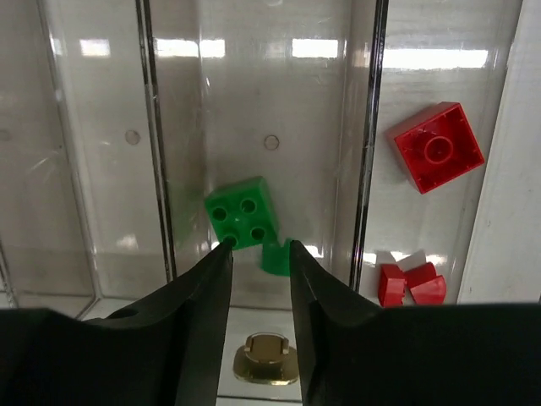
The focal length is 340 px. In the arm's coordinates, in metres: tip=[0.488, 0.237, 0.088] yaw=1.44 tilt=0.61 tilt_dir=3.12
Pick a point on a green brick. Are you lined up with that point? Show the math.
Green brick: at (239, 207)
Where the gripper would land if lowered straight down: (266, 228)
Gap right in the picture: about -0.013 m
Gap up in the picture: about 0.012 m
Picture right, in the arm's axes = (cos(yaw), sin(yaw)) = (cos(1.44), sin(1.44)) = (0.130, 0.991)
Picture up, in the arm's axes = (-sin(yaw), cos(yaw)) = (-0.991, 0.130)
Move = gap right * picture right + gap up * picture up = -0.013 * (0.130, 0.991) + 0.012 * (-0.991, 0.130) = (-0.014, -0.011) m
Target = tip + move = (0.488, 0.237) + (-0.014, -0.011) = (0.474, 0.226) m
Distance to move = sqrt((-0.014)^2 + (-0.011)^2) = 0.018 m
Lined up (within 0.02 m)? 0.018 < 0.02, so yes
